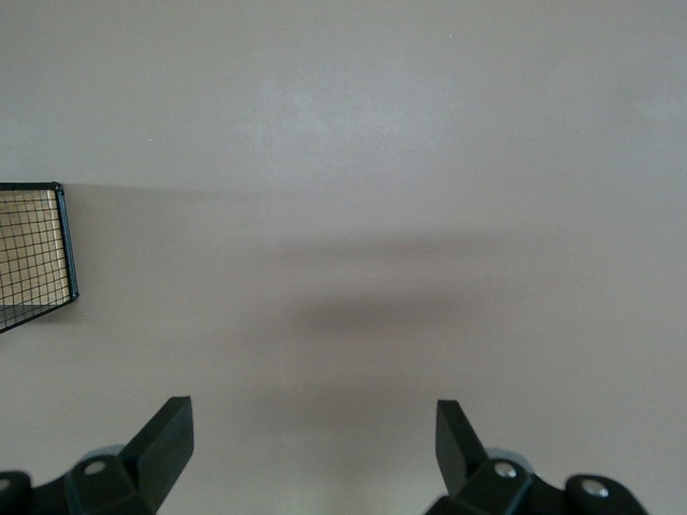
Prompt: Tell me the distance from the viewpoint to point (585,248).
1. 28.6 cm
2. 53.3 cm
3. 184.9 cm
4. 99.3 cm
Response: 2

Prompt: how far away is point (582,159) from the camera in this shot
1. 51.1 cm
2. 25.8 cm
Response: 1

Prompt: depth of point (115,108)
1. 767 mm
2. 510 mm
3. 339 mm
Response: 2

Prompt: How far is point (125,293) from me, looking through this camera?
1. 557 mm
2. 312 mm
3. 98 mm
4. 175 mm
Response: 1

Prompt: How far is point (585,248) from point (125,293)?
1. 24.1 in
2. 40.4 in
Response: 1

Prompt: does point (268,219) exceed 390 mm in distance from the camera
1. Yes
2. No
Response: 1

